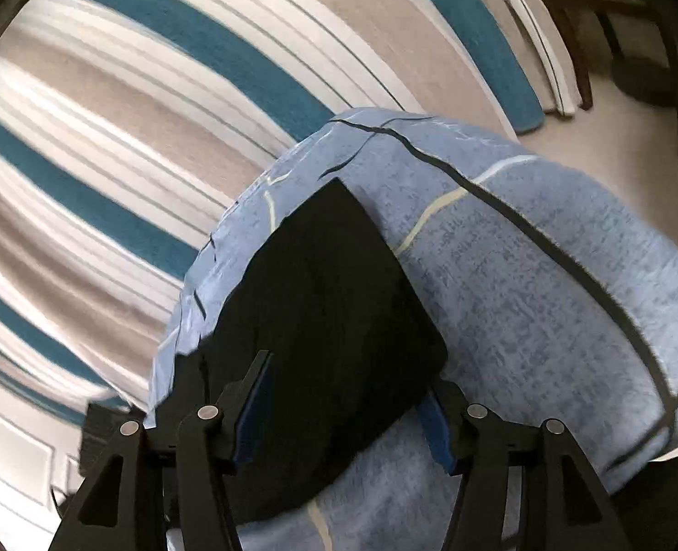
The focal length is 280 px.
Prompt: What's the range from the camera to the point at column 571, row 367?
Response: approximately 71mm

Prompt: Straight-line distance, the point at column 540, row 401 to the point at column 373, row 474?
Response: approximately 77mm

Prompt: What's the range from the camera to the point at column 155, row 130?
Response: approximately 407mm

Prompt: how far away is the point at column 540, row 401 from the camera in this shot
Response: approximately 73mm

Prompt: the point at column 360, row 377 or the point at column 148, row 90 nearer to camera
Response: the point at column 360, row 377

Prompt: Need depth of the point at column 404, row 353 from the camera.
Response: approximately 114mm

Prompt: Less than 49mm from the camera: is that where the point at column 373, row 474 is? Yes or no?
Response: no

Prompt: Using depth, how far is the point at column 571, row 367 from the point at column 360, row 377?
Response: approximately 90mm

